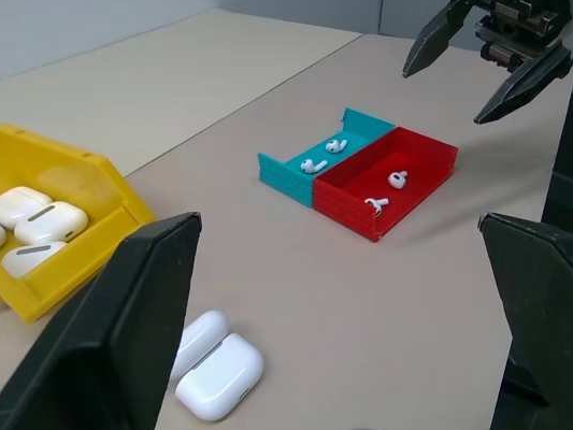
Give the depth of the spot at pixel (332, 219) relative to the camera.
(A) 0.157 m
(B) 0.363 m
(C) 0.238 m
(B) 0.363 m

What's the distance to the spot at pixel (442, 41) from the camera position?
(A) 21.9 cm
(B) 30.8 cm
(B) 30.8 cm

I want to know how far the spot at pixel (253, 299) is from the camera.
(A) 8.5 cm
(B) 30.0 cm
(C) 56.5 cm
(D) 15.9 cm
(B) 30.0 cm

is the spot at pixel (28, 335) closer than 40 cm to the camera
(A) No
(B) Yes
(B) Yes

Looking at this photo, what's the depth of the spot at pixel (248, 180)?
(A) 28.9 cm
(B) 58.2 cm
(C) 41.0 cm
(C) 41.0 cm

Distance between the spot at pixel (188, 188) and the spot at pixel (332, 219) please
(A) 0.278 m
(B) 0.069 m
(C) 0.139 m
(C) 0.139 m

